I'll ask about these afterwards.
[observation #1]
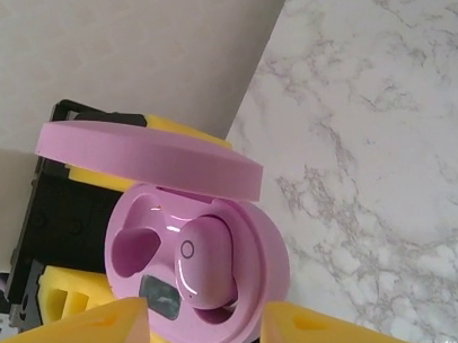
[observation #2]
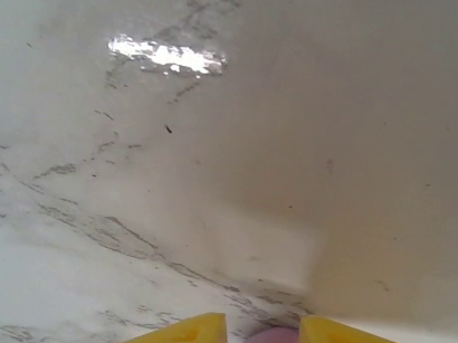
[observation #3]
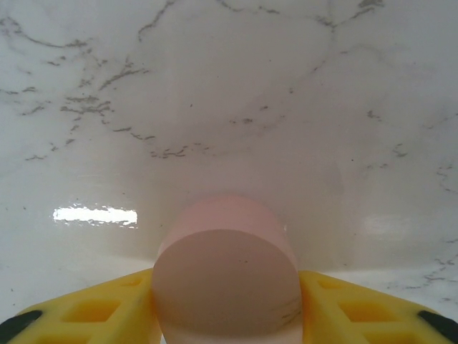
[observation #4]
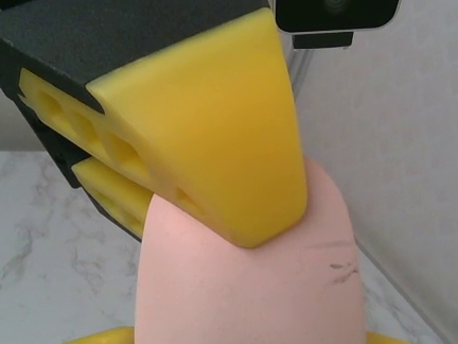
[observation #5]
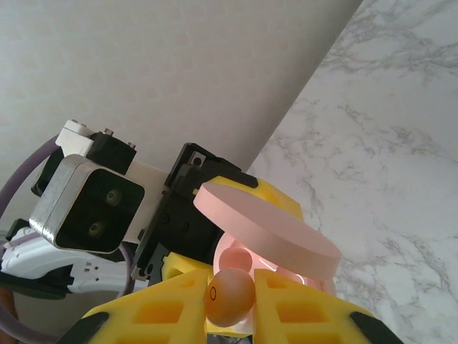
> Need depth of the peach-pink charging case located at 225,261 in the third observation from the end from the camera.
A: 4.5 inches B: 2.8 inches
B: 2.8 inches
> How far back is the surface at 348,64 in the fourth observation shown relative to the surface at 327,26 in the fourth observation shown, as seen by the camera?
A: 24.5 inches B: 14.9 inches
A: 24.5 inches
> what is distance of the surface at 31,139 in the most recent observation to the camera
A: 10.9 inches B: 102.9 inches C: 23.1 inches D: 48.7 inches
C: 23.1 inches
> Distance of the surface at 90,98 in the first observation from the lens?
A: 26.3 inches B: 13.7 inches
A: 26.3 inches
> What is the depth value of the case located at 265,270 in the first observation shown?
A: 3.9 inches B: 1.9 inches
A: 3.9 inches
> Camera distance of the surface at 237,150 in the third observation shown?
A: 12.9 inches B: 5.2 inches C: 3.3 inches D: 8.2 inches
C: 3.3 inches
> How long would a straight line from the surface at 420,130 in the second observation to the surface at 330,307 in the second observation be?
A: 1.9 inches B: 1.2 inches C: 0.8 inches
A: 1.9 inches
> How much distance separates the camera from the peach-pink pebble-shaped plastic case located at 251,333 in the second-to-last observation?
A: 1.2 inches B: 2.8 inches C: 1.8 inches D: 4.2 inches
B: 2.8 inches
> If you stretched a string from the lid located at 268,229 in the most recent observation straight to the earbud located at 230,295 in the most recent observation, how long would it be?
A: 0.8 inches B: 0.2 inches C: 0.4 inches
A: 0.8 inches
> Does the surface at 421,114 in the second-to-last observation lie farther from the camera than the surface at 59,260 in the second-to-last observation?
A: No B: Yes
B: Yes
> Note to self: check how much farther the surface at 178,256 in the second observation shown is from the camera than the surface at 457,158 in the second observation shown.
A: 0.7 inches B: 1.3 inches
B: 1.3 inches
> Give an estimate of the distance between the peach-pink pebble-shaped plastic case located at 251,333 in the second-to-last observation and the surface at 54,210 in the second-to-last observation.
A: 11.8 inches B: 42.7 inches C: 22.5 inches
C: 22.5 inches
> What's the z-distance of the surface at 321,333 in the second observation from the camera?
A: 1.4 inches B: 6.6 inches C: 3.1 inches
C: 3.1 inches
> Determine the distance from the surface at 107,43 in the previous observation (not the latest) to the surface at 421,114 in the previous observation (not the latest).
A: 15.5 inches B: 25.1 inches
B: 25.1 inches
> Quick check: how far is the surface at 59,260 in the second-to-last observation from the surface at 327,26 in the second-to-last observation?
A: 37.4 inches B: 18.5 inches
B: 18.5 inches
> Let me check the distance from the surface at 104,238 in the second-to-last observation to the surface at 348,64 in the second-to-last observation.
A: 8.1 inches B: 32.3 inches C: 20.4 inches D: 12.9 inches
C: 20.4 inches
